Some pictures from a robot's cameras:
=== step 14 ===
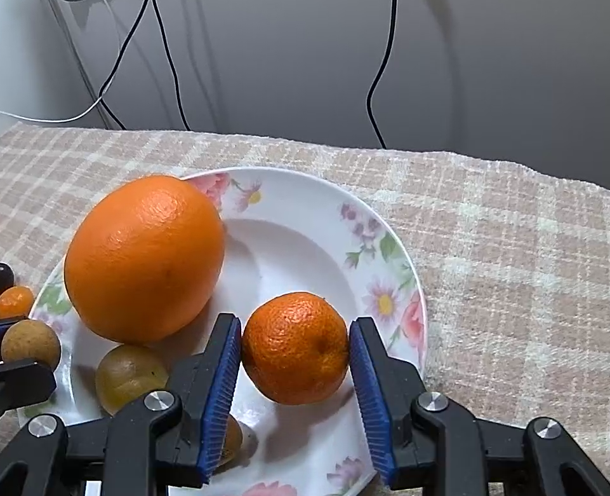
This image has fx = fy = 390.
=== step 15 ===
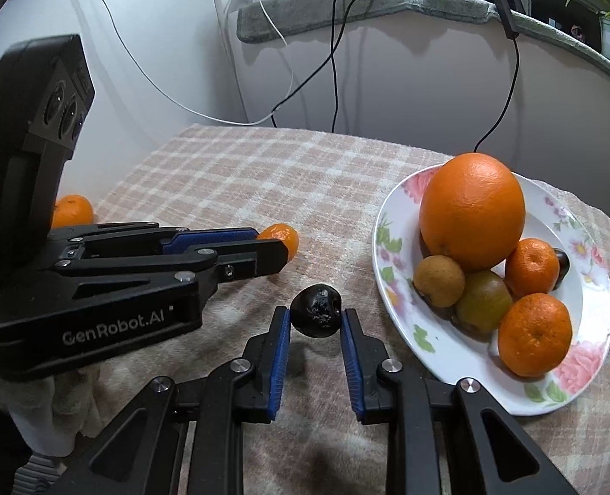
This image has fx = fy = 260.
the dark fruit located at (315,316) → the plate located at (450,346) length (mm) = 65
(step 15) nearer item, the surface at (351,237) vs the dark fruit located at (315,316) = dark fruit located at (315,316)
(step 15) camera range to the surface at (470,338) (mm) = 115
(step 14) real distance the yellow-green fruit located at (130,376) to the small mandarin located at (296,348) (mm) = 70
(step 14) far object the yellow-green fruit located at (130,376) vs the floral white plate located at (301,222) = floral white plate
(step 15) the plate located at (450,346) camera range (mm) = 101
